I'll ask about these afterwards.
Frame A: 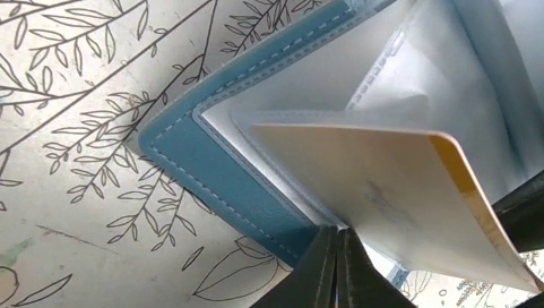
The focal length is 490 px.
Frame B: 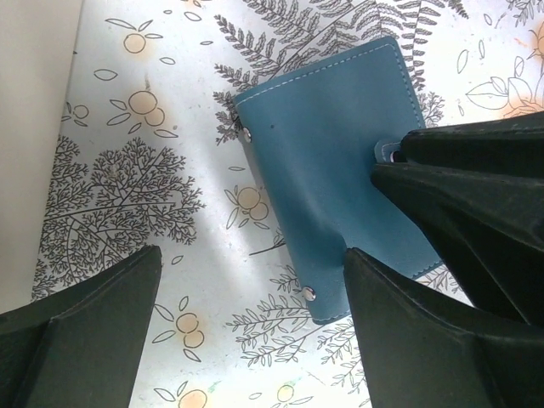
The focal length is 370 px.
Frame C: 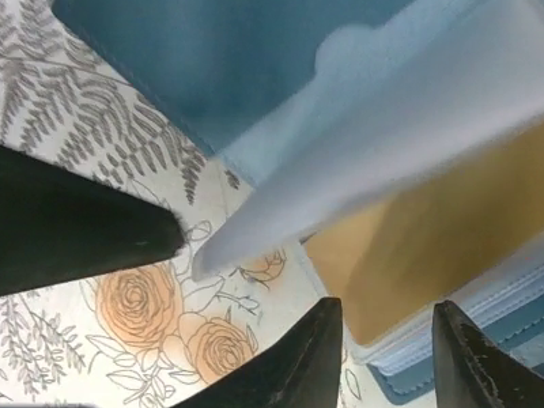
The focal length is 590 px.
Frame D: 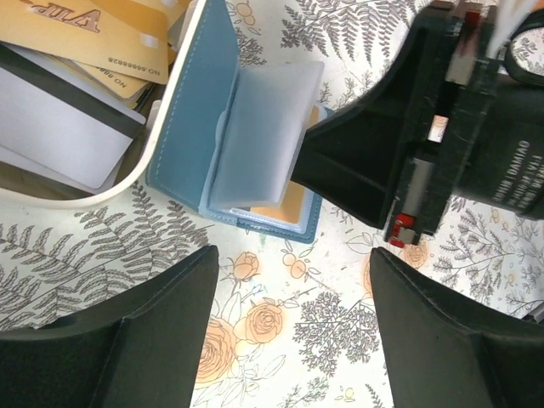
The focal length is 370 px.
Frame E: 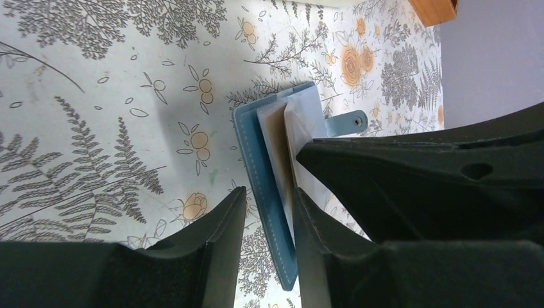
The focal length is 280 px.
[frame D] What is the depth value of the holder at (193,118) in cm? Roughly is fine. Around 18 cm.
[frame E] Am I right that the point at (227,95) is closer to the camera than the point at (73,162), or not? No.
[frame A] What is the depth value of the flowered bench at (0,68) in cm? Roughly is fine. Its depth is about 11 cm.
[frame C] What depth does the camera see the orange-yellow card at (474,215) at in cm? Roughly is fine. Around 14 cm.
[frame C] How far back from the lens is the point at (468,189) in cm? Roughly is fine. 14 cm from the camera.
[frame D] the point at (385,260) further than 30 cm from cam No.
